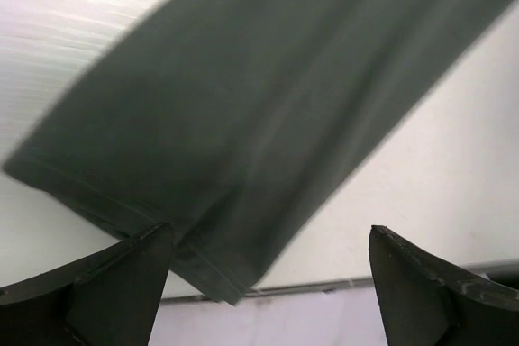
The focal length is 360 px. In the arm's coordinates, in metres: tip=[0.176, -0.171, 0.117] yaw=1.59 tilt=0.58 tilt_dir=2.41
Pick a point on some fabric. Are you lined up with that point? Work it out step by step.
Fabric: at (241, 103)
Where the gripper would land: (211, 152)
Gap right in the image ≈ 0.023 m
Gap up in the image ≈ 0.031 m
Image right, in the arm's axes = (cos(yaw), sin(yaw)) = (cos(1.59), sin(1.59)) = (-0.019, 1.000)
Image up, in the arm's axes = (-sin(yaw), cos(yaw)) = (-1.000, -0.019)
Move = gap right × image right + gap up × image up = 0.023 × (-0.019, 1.000) + 0.031 × (-1.000, -0.019) = (-0.031, 0.022) m
Goal = tip + move = (0.176, -0.171) + (-0.031, 0.022) = (0.145, -0.149) m
Distance to move = √((-0.031)² + 0.022²) = 0.038 m
Lined up (within 0.02 m)? 0.038 ≥ 0.02, so no
